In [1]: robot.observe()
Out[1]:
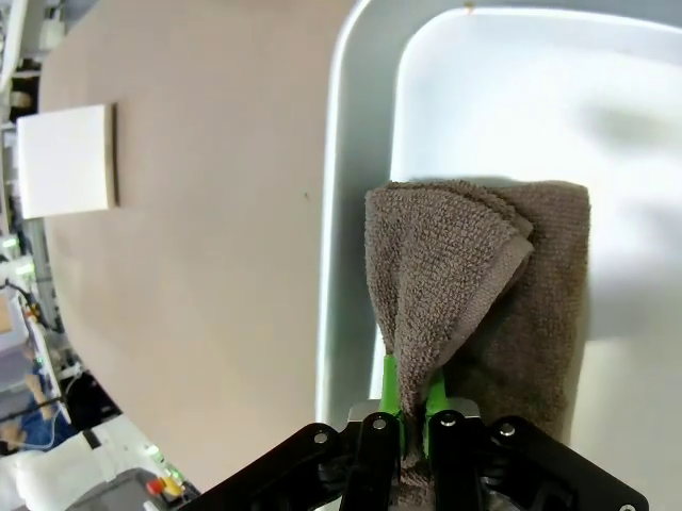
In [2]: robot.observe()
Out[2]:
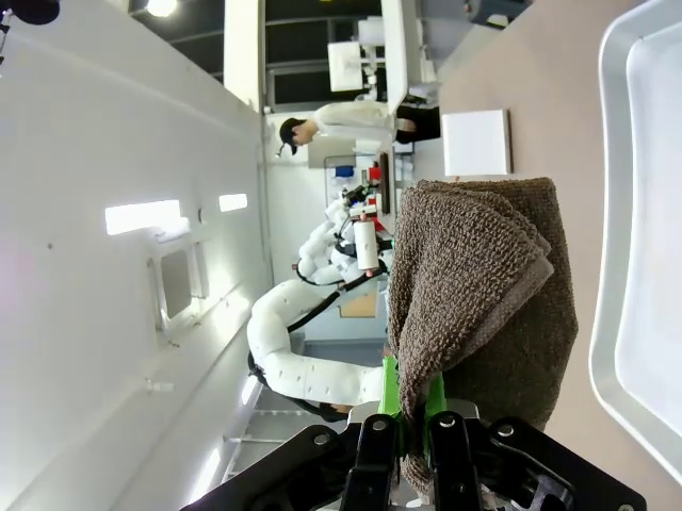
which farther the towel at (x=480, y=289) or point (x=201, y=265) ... point (x=201, y=265)
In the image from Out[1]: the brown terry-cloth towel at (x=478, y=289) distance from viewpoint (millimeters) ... 113
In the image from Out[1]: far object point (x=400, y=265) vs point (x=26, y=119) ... point (x=26, y=119)
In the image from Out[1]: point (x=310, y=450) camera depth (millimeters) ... 90
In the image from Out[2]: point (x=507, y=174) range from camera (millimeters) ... 565
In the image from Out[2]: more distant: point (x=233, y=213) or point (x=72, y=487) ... point (x=233, y=213)
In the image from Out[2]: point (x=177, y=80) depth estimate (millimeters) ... 2883
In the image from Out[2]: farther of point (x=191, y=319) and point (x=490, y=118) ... point (x=191, y=319)
